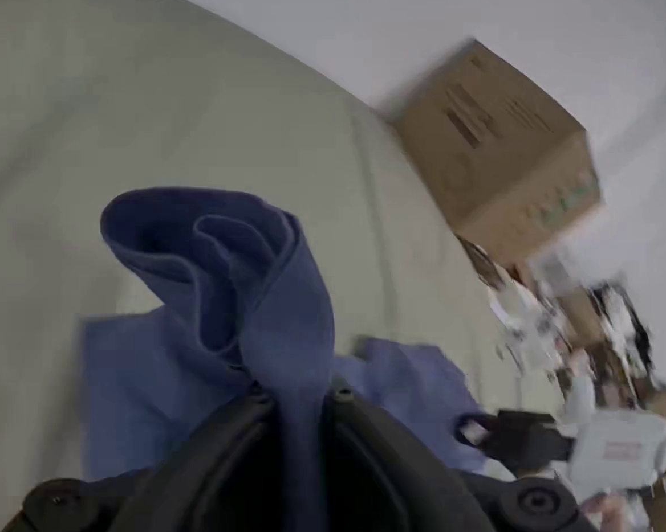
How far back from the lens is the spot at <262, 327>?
~10.4 cm.

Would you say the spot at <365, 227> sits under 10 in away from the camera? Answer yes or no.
No.

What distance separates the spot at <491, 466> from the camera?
~42.9 cm.

